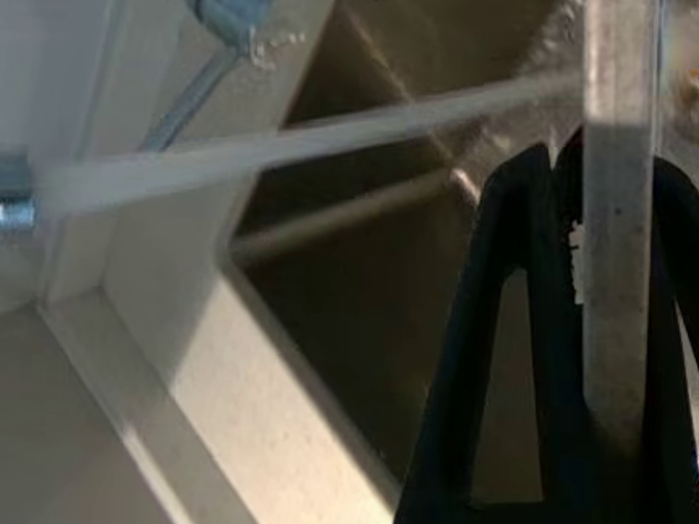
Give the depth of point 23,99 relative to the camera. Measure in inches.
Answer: 25.9 in
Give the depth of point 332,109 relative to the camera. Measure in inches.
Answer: 25.6 in
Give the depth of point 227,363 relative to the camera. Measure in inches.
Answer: 30.5 in
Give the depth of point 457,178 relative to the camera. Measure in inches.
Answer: 32.7 in
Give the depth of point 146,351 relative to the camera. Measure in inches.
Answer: 34.4 in
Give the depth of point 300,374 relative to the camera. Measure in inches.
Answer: 27.9 in
